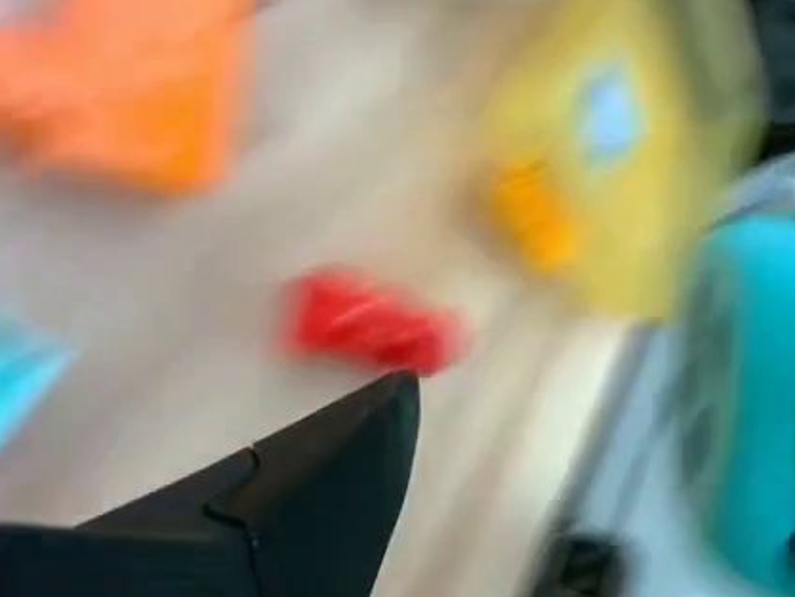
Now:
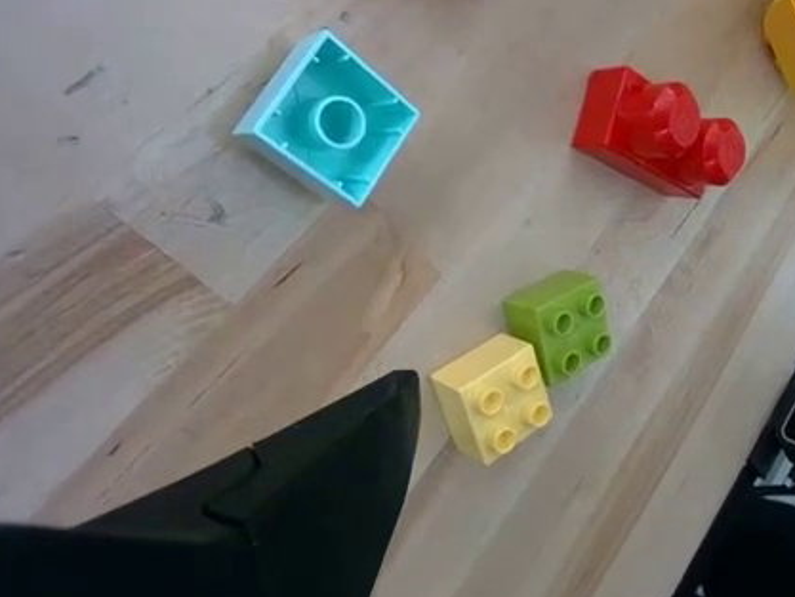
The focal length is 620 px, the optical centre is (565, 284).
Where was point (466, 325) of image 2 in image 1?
hidden
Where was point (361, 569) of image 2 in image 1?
on the gripper
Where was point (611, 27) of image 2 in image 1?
[321, 222]
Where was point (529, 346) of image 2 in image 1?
hidden
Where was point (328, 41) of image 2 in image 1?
out of view
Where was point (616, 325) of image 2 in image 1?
hidden
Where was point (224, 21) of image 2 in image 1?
out of view
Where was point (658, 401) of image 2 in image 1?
[405, 581]
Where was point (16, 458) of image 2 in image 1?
out of view
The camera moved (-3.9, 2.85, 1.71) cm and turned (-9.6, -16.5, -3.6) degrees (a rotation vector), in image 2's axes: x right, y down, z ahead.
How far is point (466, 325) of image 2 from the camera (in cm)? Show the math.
In image 1: hidden, so can't triangulate
Estimated depth ≈ 21.8 cm
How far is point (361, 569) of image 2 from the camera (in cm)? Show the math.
In image 1: it moves with the camera, so can't triangulate
Estimated depth ≈ 8.4 cm
